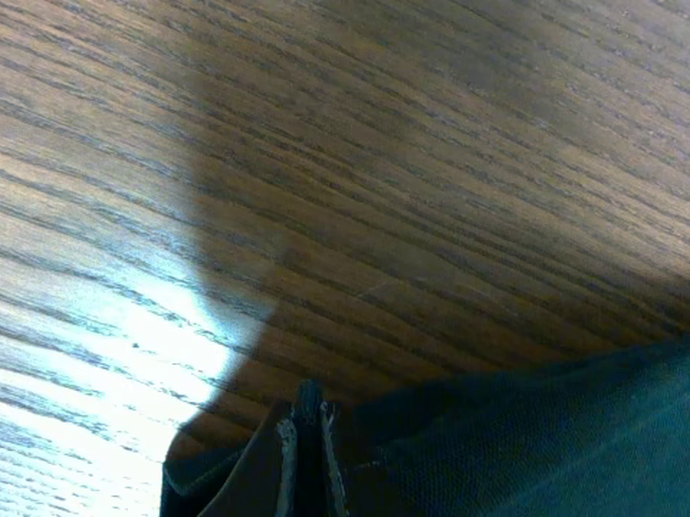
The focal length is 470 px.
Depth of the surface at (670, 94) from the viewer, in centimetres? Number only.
14.1
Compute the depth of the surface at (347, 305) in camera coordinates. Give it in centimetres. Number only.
13.8
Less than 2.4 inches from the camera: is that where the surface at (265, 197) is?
No
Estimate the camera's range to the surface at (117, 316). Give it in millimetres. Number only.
127
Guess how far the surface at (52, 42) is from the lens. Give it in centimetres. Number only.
11.0
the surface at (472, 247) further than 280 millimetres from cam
No
